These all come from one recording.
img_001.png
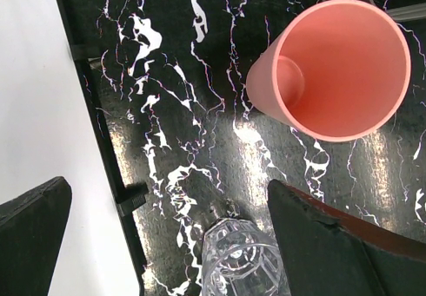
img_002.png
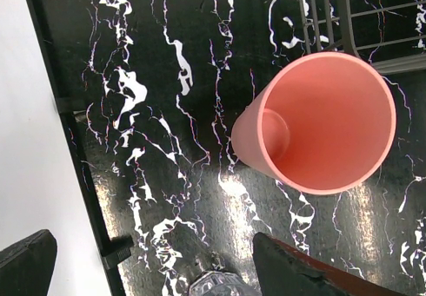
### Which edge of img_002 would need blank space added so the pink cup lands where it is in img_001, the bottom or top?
Bottom.

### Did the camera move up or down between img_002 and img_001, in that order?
Down.

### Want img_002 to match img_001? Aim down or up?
Down.

